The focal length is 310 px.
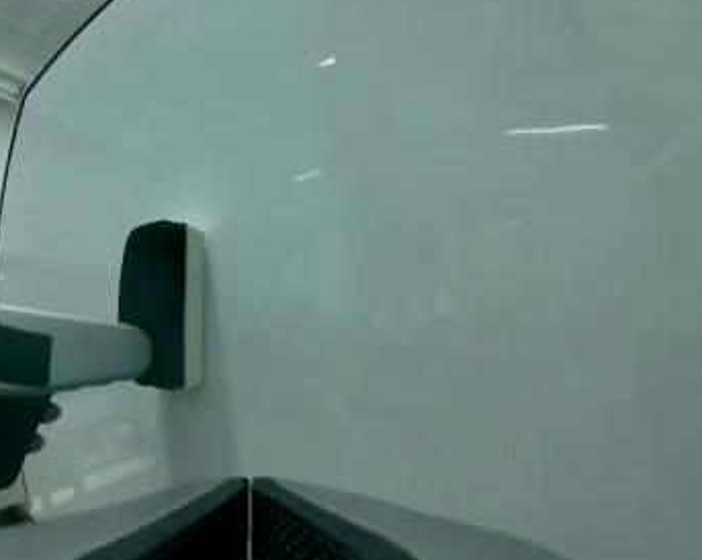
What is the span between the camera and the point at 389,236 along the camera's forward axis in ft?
0.543

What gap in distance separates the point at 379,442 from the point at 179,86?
30.6cm

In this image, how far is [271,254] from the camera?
0.179 m

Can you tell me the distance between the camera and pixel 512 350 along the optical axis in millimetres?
145

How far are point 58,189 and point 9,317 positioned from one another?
0.329m

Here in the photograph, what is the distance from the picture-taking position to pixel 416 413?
0.149m

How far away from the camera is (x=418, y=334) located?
0.155 m

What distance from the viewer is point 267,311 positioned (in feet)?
0.571

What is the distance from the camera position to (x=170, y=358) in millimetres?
154

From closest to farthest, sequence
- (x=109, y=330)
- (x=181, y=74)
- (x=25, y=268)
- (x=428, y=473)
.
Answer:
(x=109, y=330) → (x=428, y=473) → (x=181, y=74) → (x=25, y=268)

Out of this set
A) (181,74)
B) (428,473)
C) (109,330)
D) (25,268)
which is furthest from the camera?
(25,268)

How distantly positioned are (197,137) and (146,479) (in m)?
0.278

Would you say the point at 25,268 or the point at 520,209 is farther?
the point at 25,268

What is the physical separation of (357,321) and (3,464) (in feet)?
0.640

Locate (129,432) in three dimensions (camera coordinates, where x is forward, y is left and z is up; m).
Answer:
(0.186, 0.173, -0.124)

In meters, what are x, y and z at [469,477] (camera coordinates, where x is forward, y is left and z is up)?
(0.139, -0.064, -0.092)

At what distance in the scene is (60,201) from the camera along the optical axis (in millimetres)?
252

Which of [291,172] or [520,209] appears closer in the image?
[520,209]

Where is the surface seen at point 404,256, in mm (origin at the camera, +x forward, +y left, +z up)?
(162, -27, 12)

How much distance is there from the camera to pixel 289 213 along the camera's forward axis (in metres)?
0.179

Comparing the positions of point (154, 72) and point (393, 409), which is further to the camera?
point (154, 72)

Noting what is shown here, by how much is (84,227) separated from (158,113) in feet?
0.447

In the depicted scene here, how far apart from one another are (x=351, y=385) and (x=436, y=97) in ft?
0.534
